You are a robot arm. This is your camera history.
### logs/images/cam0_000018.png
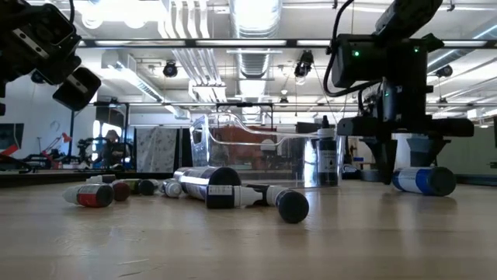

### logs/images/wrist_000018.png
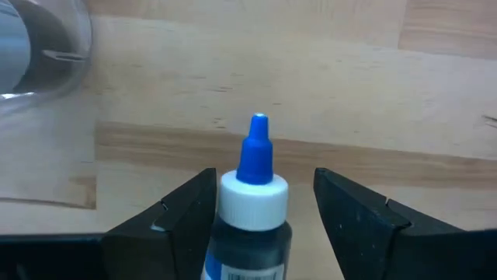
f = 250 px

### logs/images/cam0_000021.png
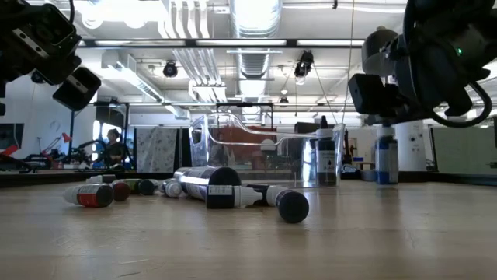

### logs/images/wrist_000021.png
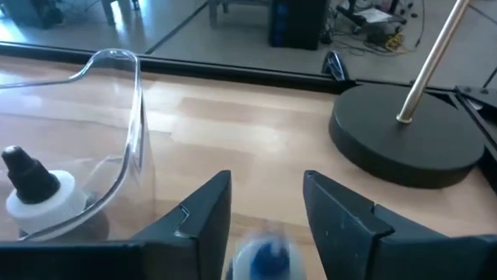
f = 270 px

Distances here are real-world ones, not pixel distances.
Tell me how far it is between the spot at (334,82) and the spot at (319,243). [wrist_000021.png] 315 mm
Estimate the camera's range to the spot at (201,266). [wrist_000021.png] 62 mm
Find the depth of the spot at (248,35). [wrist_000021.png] 2865 mm
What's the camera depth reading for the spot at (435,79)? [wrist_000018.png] 111 mm
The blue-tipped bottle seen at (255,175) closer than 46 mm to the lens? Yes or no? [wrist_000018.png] no
